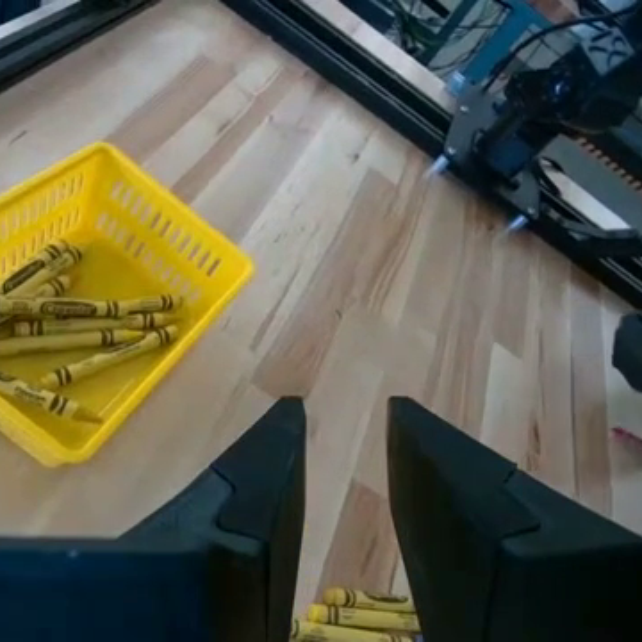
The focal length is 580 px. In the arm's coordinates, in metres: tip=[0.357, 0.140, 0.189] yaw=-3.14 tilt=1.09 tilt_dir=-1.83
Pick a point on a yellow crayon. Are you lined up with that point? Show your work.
Yellow crayon: pixel (70, 373)
Going straight down, the gripper lands at: (120, 629)
Offset right in the picture: about -0.050 m
Offset up in the picture: about 0.107 m
Picture right, in the arm's axes = (cos(yaw), sin(yaw)) = (cos(-3.14), sin(-3.14)) = (-1.000, -0.002)
Picture up, in the arm's axes = (-sin(yaw), cos(yaw)) = (0.002, -1.000)
Move = offset right * picture right + offset up * picture up = -0.050 * (-1.000, -0.002) + 0.107 * (0.002, -1.000) = (0.050, -0.107) m
Goal = tip + move = (0.357, 0.140) + (0.050, -0.107) = (0.407, 0.033) m
Length of the move = sqrt(0.050^2 + (-0.107)^2) = 0.118 m
Lined up (within 0.02 m)? 0.118 >= 0.02, so no
